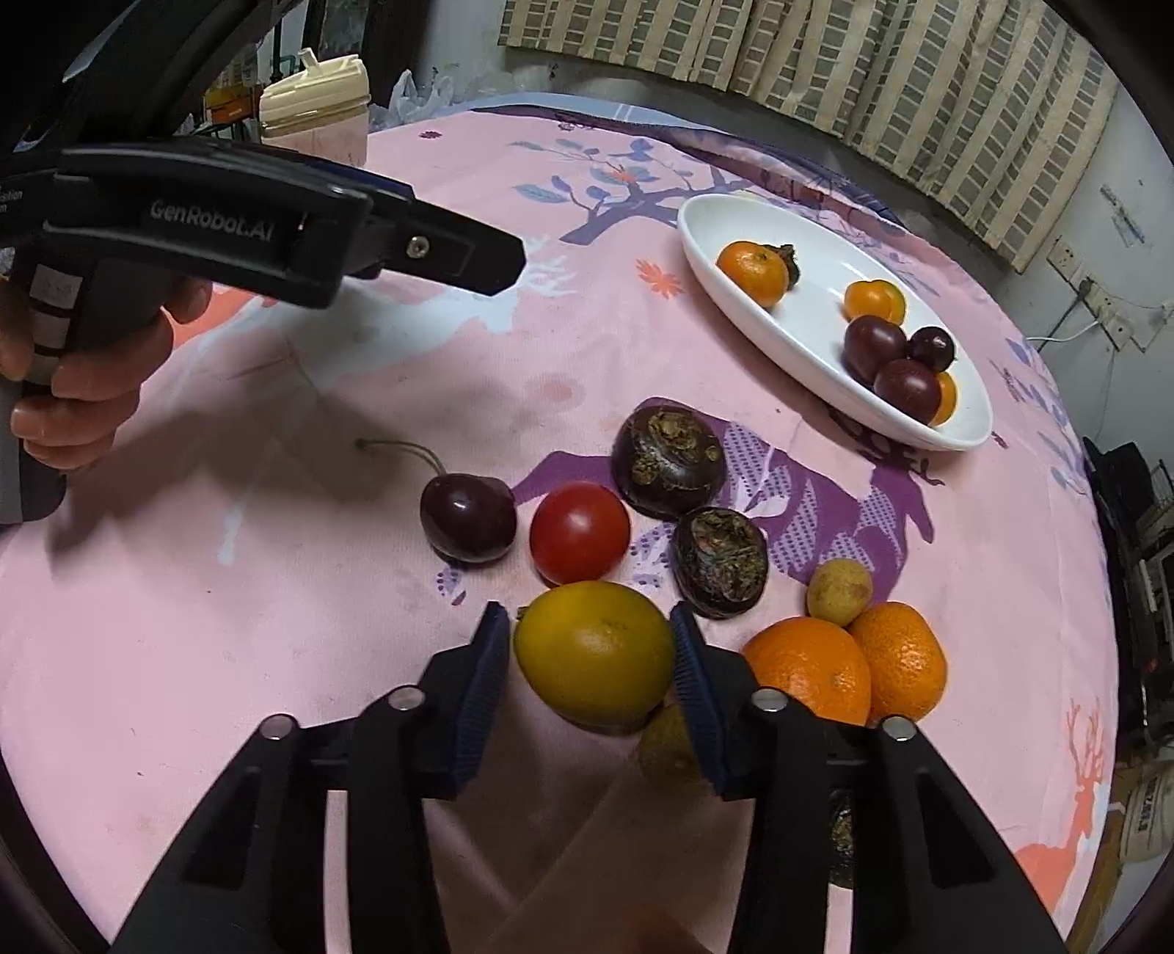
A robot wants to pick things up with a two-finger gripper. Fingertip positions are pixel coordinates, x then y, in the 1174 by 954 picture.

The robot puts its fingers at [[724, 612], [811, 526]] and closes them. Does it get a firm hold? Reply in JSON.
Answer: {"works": false, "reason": "finger_hits_object"}

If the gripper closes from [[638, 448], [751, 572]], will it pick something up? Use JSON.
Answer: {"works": false, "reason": "too_narrow"}

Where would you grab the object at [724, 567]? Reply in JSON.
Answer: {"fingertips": [[619, 418], [772, 611]]}

